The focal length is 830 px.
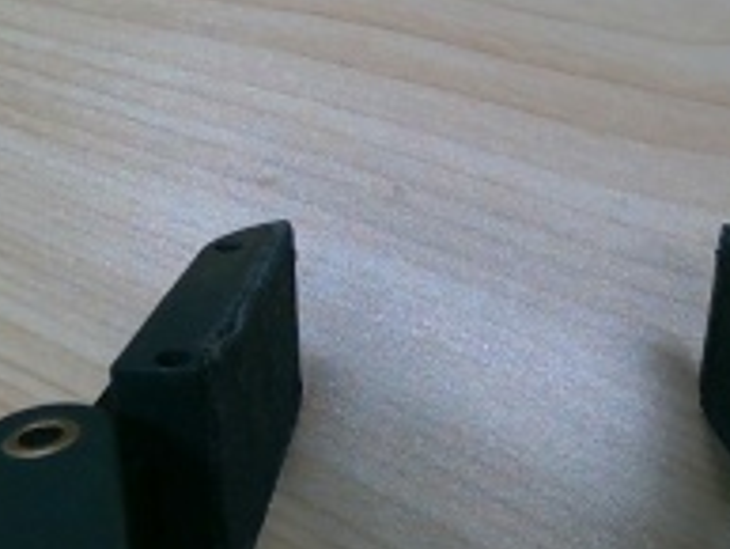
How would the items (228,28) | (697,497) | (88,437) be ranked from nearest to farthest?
1. (88,437)
2. (697,497)
3. (228,28)

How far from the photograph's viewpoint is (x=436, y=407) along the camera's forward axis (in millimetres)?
106

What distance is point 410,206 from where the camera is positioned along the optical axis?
0.397 feet

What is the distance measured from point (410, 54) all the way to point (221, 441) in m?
0.086

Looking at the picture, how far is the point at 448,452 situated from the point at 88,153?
0.072 m

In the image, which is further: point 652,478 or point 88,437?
point 652,478

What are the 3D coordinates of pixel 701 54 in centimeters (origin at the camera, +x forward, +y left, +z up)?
(13.1, -5.6, 3.6)

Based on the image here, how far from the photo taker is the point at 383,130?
0.421 ft

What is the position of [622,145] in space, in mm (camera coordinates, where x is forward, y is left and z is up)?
(124, -40, 20)

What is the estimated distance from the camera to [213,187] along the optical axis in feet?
0.411

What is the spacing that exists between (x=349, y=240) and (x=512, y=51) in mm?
44

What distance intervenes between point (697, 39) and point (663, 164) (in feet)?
0.090

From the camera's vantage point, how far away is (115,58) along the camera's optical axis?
0.457 ft

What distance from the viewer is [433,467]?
0.103 m

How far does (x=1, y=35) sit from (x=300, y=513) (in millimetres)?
97

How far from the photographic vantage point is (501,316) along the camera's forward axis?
0.366 feet

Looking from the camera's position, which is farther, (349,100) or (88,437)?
(349,100)

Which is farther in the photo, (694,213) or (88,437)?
(694,213)

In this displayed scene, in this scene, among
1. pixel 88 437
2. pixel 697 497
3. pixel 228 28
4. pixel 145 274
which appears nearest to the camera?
pixel 88 437

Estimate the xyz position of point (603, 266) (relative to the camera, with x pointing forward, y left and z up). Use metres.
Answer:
(0.114, -0.034, 0.001)

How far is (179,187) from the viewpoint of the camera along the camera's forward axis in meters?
0.126

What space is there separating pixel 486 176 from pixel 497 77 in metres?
0.020

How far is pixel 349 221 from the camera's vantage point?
0.121 meters
